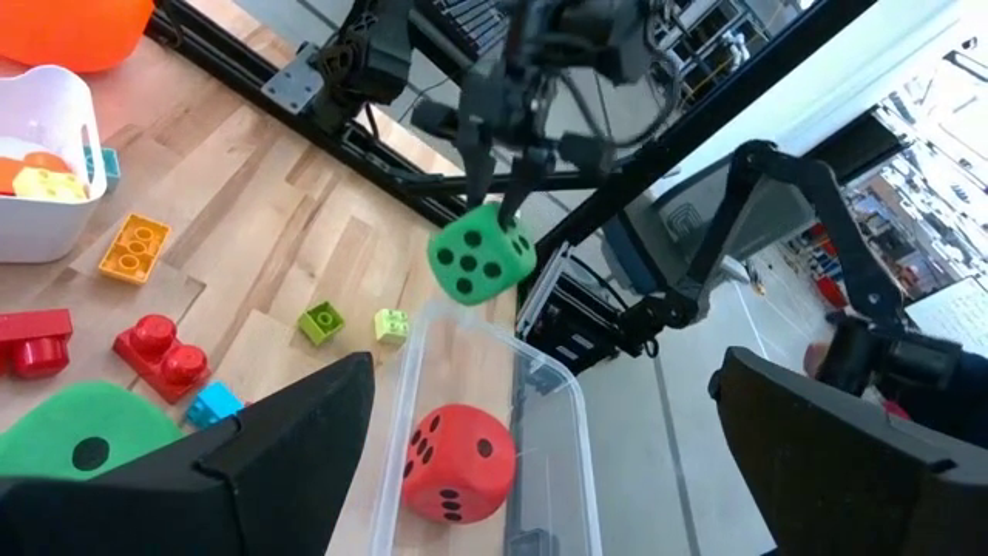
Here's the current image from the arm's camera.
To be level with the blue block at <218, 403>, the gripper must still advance 21.9 centimetres.
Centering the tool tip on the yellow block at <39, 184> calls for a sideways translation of 33.2 centimetres to the left.
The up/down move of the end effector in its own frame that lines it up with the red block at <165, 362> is 12.4 centimetres down.
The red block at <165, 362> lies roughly 36.2 centimetres from the fingertips.
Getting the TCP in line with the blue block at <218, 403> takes 21.9 centimetres to the left and 15.6 centimetres down.
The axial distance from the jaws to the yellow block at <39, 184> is 25.0 centimetres.
